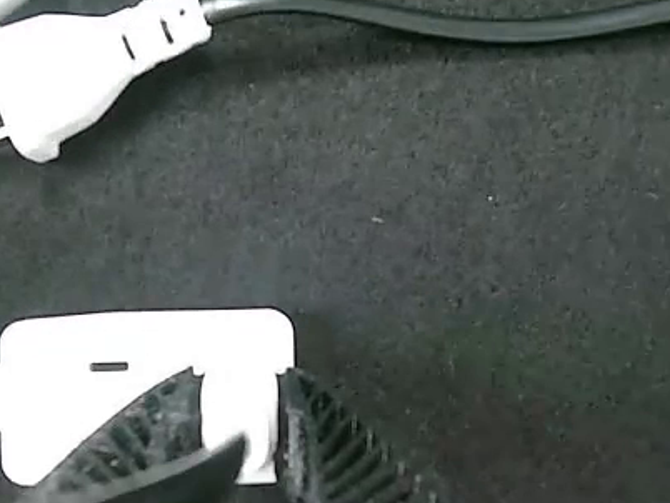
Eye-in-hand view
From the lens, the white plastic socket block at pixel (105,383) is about 130 millimeters away.
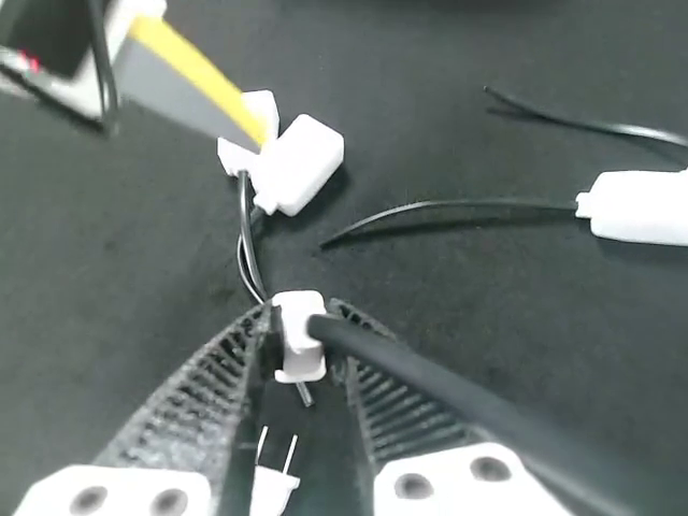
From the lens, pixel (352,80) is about 310 millimeters away.
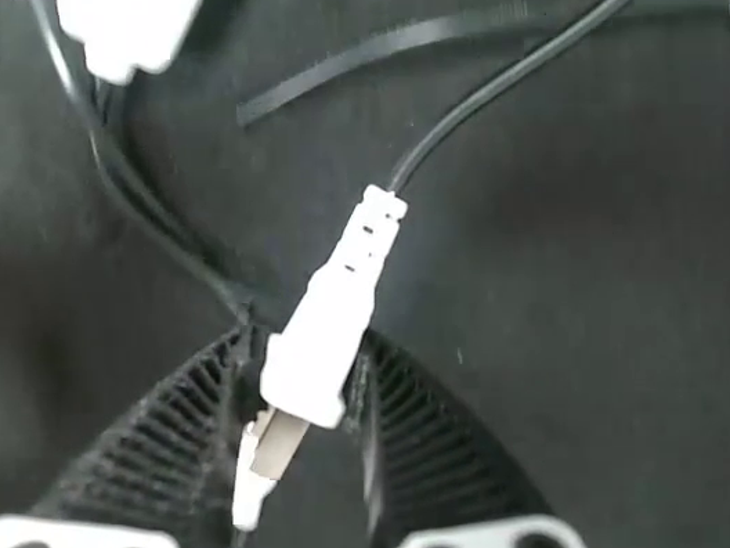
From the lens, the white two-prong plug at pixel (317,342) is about 122 millimeters away.
